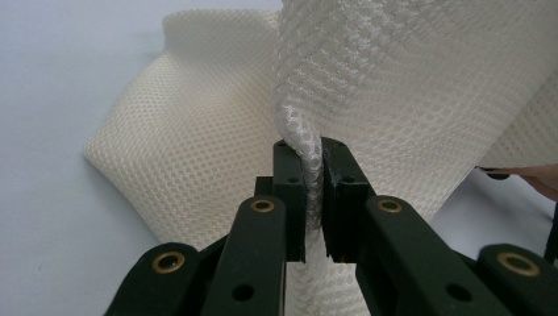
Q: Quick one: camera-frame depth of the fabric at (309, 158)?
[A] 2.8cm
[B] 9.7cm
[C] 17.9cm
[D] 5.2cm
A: [B]
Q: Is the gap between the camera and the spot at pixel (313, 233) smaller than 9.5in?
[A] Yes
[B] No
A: [A]
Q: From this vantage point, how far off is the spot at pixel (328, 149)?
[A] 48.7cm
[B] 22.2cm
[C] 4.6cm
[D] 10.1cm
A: [D]
